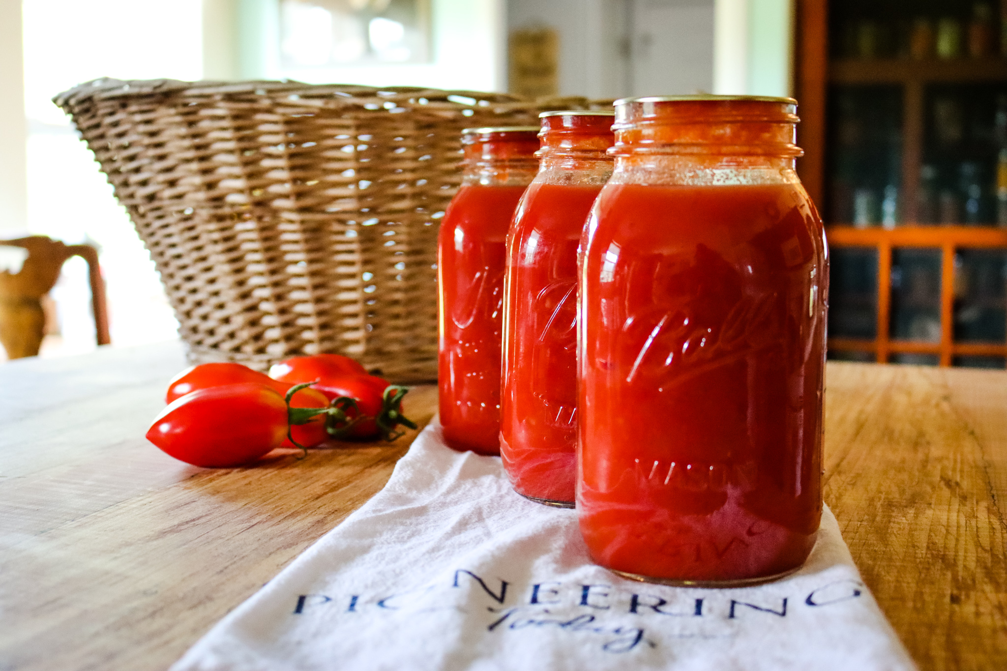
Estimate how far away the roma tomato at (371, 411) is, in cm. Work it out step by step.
Edge pixels: (314, 386), (406, 393)
Actual size ≈ 8.8 cm
Size in pixels = sqrt((406 - 314)^2 + (393 - 386)^2) = 92 px
Focal length ≈ 920 px
Depth = focal length * actual size / size in pixels = 920 * 8.8 / 92 = 88.0 cm
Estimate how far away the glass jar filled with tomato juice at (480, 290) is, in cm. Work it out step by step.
Edge pixels: (501, 127), (456, 450)
Actual size ≈ 27.2 cm
Size in pixels = sqrt((501 - 456)^2 + (450 - 127)^2) = 326 px
Depth = focal length * actual size / size in pixels = 920 * 27.2 / 326 = 76.8 cm
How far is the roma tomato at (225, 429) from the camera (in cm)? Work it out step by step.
Edge pixels: (145, 437), (287, 416)
Actual size ≈ 12.0 cm
Size in pixels = sqrt((287 - 145)^2 + (437 - 416)^2) = 144 px
Depth = focal length * actual size / size in pixels = 920 * 12.0 / 144 = 76.7 cm
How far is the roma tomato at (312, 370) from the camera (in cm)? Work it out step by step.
Edge pixels: (268, 374), (362, 365)
Actual size ≈ 9.5 cm
Size in pixels = sqrt((362 - 268)^2 + (374 - 365)^2) = 94 px
Depth = focal length * actual size / size in pixels = 920 * 9.5 / 94 = 93.0 cm
